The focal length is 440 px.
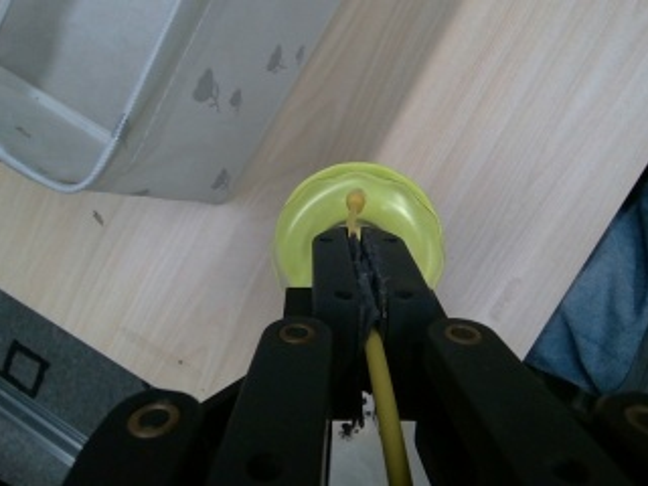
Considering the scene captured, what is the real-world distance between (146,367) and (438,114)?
34.0 cm

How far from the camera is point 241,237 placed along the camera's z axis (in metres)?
0.38

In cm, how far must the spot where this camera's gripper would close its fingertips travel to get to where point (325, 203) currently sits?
6.9

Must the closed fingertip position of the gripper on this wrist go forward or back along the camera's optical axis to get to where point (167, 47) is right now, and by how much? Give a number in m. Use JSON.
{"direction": "forward", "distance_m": 0.072}

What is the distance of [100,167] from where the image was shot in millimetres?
187

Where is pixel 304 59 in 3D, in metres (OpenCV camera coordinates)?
(-0.015, -0.146, 0.350)

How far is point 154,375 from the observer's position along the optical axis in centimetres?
40.2

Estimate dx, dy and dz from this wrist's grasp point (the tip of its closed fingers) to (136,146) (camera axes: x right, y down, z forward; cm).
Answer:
(-9.6, -5.3, 9.3)

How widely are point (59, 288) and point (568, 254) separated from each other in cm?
44.9

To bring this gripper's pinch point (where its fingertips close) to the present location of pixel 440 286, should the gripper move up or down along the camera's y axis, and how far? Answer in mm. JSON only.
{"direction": "down", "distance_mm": 28}

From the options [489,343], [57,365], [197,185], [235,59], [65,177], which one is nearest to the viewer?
[489,343]

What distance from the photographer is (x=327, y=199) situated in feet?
0.58

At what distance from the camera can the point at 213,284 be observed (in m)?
0.39

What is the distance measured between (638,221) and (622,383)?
14.7cm

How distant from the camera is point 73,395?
1.12 metres

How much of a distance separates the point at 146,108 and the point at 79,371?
1140 millimetres

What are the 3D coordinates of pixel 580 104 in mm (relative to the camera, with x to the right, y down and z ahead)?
(199, -108, 342)

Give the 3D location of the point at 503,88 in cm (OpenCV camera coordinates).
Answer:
(14.2, -12.2, 34.8)

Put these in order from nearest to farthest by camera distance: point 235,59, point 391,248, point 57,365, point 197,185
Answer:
point 391,248
point 235,59
point 197,185
point 57,365

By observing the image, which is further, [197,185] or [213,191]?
[213,191]

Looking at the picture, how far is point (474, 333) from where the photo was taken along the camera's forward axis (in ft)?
0.25

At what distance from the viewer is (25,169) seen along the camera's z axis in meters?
0.19

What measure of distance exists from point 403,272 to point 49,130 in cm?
29.6

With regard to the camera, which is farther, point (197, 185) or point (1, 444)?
point (1, 444)

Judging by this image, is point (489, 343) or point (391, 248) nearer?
point (489, 343)

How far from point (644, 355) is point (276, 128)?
0.37 metres

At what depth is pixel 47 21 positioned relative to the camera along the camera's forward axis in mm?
387
